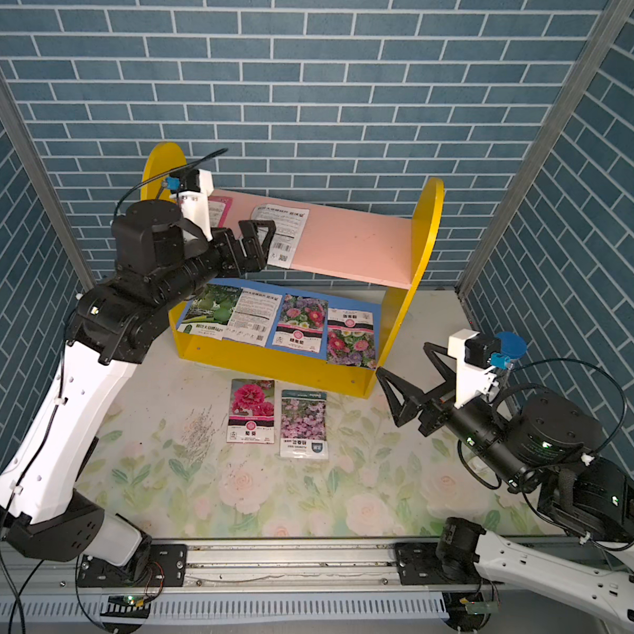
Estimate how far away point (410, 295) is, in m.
0.696
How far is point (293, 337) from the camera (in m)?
0.930
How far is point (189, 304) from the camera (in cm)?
99.4
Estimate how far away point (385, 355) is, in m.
0.840
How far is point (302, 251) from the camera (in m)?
0.731
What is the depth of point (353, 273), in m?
0.698
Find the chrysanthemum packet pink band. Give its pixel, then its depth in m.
(301, 321), 0.963 m
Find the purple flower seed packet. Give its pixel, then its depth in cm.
(303, 413), 95.3 cm
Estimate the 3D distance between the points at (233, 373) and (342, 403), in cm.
29.2
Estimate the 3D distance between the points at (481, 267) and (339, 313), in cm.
53.2
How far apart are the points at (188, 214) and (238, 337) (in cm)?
47.1
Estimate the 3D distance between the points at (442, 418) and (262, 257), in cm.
31.1
